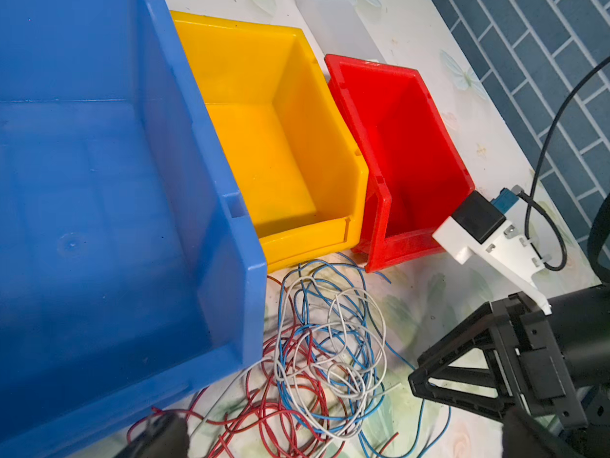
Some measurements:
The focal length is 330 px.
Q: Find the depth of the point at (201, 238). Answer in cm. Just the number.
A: 20.6
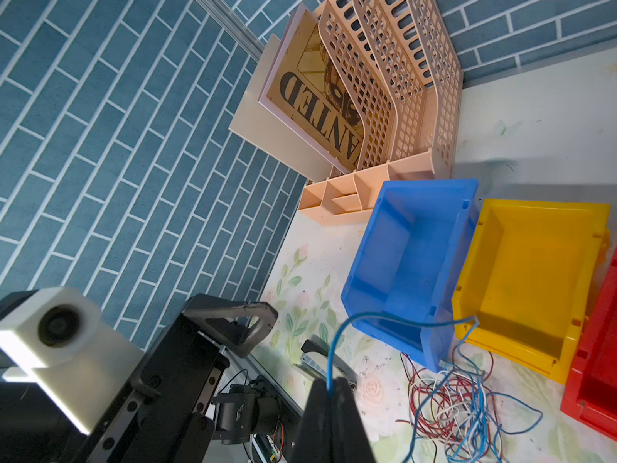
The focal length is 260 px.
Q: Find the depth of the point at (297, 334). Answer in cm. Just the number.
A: 60.8
